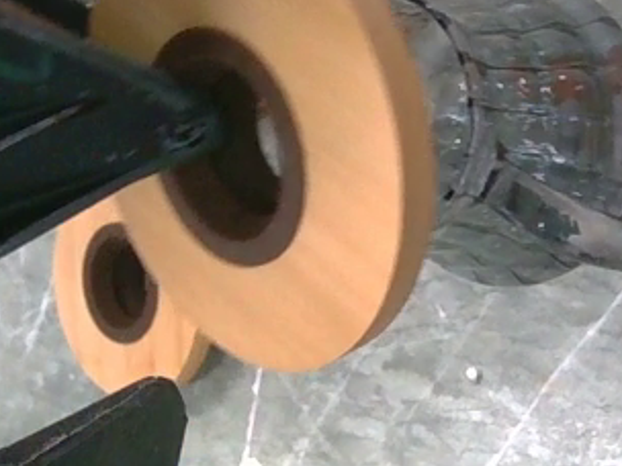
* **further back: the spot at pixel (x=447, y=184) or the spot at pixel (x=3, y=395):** the spot at pixel (x=3, y=395)
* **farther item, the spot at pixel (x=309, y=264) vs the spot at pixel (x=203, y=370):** the spot at pixel (x=203, y=370)
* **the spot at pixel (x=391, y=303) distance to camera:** 21 centimeters
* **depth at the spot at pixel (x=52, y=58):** 22 centimeters
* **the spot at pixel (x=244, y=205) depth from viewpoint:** 25 centimeters
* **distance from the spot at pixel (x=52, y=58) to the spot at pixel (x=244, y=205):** 6 centimeters
